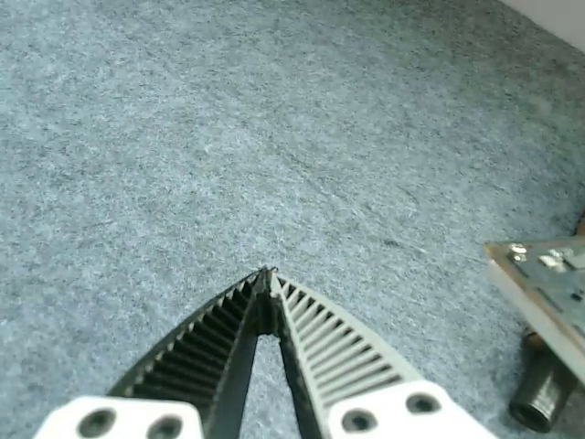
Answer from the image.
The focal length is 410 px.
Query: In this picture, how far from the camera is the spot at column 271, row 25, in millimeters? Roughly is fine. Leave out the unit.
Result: 295
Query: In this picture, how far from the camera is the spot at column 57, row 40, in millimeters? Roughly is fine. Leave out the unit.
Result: 246
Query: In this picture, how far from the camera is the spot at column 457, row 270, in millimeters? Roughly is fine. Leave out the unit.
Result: 220
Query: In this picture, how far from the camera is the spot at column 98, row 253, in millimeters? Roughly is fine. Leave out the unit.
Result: 185
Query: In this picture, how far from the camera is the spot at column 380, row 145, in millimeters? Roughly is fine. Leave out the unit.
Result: 256
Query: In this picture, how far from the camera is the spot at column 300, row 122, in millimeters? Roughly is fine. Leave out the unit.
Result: 253
